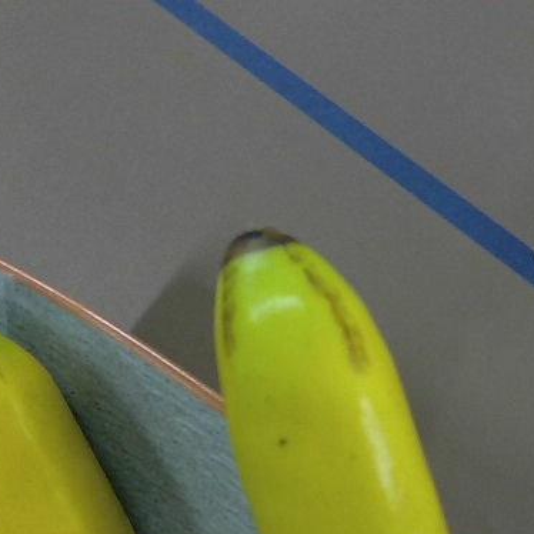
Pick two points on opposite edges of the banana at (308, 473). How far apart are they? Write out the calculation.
Physical span ≈ 3.8 cm
Edge pixels: (246, 491), (418, 442)
Span in the image = √((418 − 246)² + (491 − 442)²) = 179 px
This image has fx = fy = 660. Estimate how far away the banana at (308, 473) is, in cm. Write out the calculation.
Depth = focal length × physical span / span in the image = 660 × 3.8 / 179 = 14.0 cm
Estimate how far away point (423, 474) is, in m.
0.140
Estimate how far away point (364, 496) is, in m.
0.133
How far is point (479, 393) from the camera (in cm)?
24.5
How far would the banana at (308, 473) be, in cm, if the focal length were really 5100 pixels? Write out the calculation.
Depth = focal length × physical span / span in the image = 5100 × 3.8 / 179 = 108.3 cm
